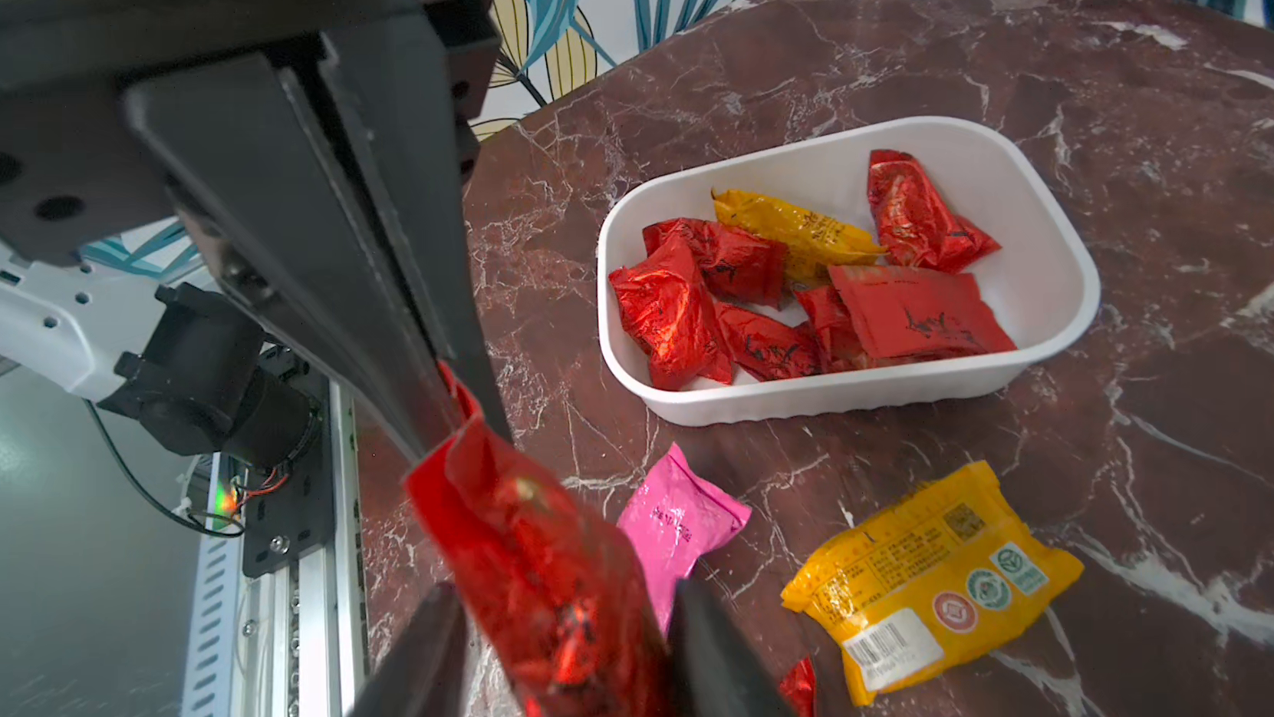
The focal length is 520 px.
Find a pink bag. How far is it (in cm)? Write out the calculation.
Position in the image: (682, 518)
Opposite edges: (625, 506), (697, 558)
Apparent size = sqrt((697 - 625)^2 + (558 - 506)^2) = 89 px
Physical size: about 4.7 cm
Depth = focal length * physical size / apparent size = 520 * 4.7 / 89 = 27.5 cm
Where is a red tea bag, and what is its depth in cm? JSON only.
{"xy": [739, 259], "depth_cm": 33.1}
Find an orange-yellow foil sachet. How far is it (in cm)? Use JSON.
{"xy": [923, 589], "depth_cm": 23.1}
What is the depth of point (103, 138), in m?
0.077
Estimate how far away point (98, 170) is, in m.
0.082
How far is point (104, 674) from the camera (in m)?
0.379
